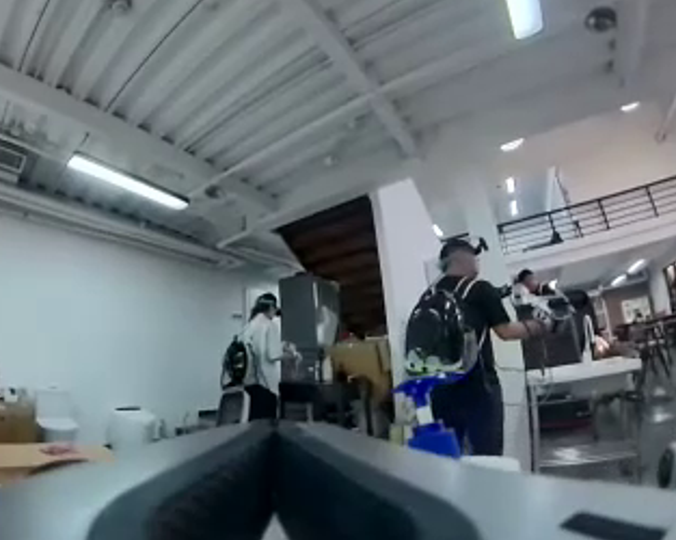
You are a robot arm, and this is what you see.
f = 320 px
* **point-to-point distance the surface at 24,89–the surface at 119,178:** 1.02 m
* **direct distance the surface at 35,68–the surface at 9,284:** 2.08 m
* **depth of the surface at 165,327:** 3.68 m
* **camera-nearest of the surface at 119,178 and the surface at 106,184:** the surface at 119,178
